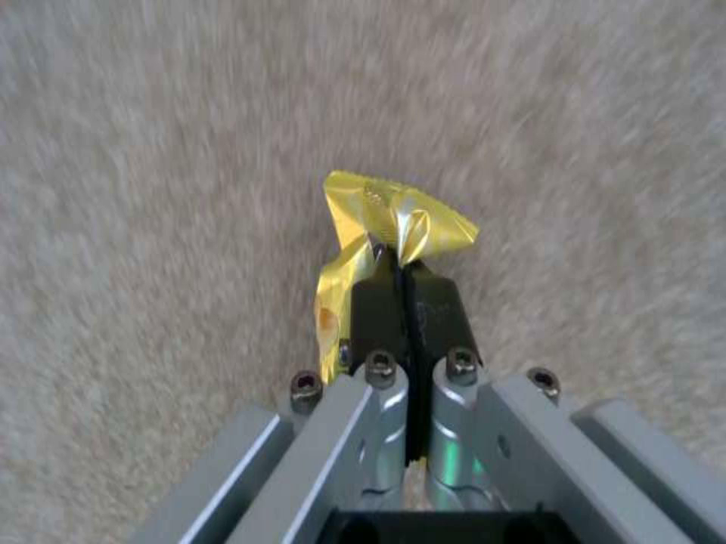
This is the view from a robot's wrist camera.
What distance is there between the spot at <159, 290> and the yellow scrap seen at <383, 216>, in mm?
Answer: About 99mm apart.
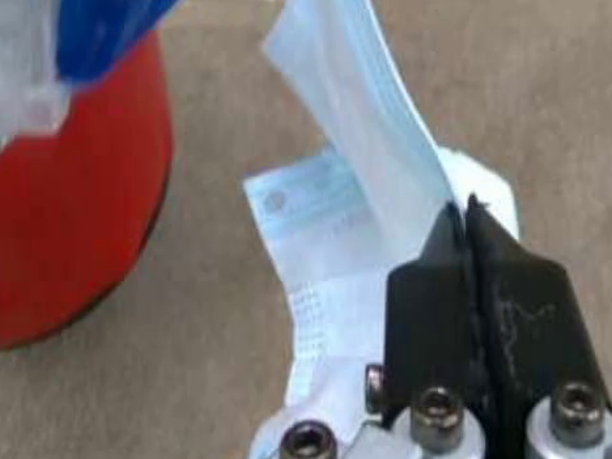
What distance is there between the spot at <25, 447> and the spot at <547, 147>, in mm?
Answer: About 348mm apart.
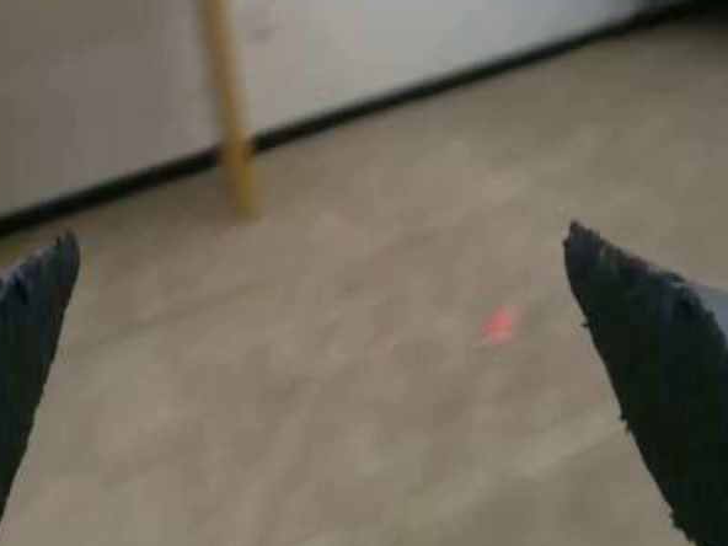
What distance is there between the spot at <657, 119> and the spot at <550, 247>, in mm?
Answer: About 630mm apart.
